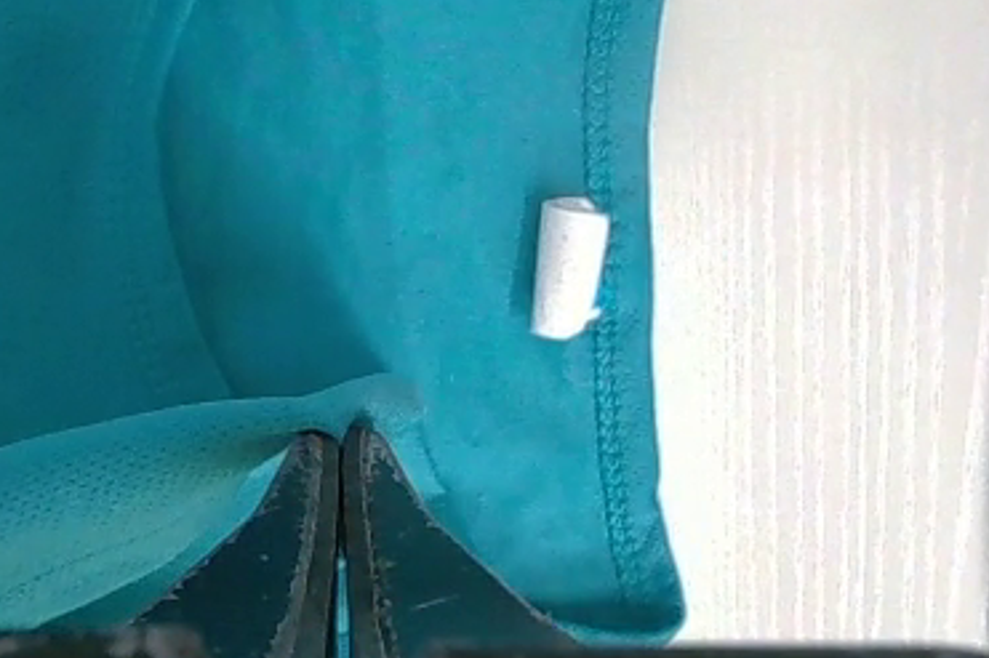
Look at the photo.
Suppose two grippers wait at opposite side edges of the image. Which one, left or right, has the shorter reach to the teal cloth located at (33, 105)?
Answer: left
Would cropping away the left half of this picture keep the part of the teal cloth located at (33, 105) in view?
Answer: no
